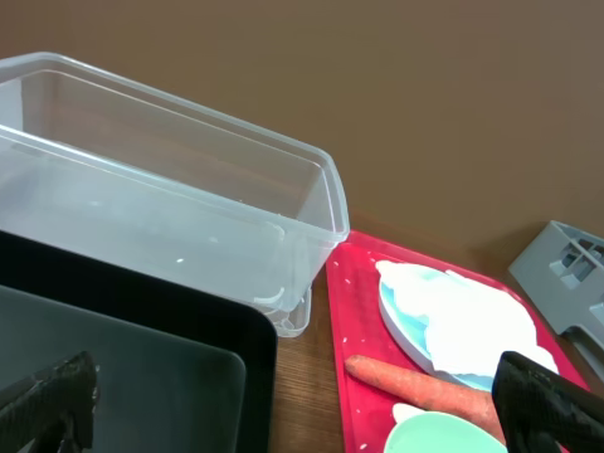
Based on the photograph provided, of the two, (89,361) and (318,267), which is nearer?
(89,361)

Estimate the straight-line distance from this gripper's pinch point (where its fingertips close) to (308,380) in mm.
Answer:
242

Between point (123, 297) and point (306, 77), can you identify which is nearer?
point (123, 297)

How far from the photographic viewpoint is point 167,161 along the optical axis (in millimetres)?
459

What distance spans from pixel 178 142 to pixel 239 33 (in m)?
0.18

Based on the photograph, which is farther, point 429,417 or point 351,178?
point 351,178

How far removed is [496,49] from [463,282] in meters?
0.31

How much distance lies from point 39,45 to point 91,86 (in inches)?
8.01

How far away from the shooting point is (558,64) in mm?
534

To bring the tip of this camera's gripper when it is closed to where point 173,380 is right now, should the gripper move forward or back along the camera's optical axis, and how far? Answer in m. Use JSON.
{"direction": "forward", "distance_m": 0.178}

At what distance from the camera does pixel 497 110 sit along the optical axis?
0.56 meters

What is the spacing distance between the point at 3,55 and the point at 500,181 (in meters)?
0.72

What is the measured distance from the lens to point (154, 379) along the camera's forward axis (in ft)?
0.88

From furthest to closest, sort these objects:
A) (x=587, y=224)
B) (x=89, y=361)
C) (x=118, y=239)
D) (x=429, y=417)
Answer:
1. (x=587, y=224)
2. (x=118, y=239)
3. (x=429, y=417)
4. (x=89, y=361)

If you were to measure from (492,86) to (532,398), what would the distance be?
1.840 ft

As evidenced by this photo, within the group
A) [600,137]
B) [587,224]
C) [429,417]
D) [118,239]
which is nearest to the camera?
[429,417]

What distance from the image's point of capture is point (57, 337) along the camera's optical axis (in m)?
0.27

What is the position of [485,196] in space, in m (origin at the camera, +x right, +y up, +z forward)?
(0.283, 0.046, 0.631)

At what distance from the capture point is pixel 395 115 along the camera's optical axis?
0.57m

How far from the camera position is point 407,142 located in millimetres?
591

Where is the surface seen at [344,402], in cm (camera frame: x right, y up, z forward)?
(3.2, -13.5, 31.3)

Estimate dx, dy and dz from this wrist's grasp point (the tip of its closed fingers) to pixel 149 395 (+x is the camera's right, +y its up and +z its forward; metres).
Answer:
(-0.096, -0.074, 0.163)

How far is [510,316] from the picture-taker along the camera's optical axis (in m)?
0.42

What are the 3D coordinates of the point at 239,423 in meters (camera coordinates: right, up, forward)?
(-0.041, -0.129, 0.265)

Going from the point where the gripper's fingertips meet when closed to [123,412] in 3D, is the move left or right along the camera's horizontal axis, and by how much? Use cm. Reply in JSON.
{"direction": "left", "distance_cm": 10.6}

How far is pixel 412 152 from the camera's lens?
0.60 meters

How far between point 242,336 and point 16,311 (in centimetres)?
15.3
